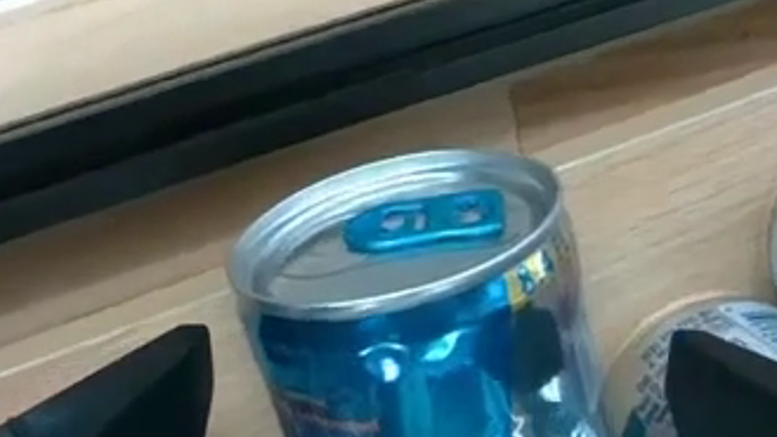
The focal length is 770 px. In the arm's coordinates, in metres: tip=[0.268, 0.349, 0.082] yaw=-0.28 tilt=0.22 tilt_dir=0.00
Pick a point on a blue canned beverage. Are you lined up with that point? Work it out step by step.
Blue canned beverage: pixel (405, 275)
Where the gripper would land: (443, 360)
Offset right in the image ≈ -0.007 m
Offset up in the image ≈ 0.015 m
Image right, in the arm's axes = (cos(yaw), sin(yaw)) = (cos(-0.28), sin(-0.28)) = (0.961, -0.276)
Image up, in the arm's axes = (-sin(yaw), cos(yaw)) = (0.276, 0.961)
Move = offset right · image right + offset up · image up = -0.007 · (0.961, -0.276) + 0.015 · (0.276, 0.961) = (-0.003, 0.016) m
Target = tip + move = (0.268, 0.349) + (-0.003, 0.016) = (0.265, 0.365) m
Distance to move = √((-0.003)² + 0.016²) = 0.016 m
Lined up (within 0.02 m)? 0.016 < 0.02, so yes
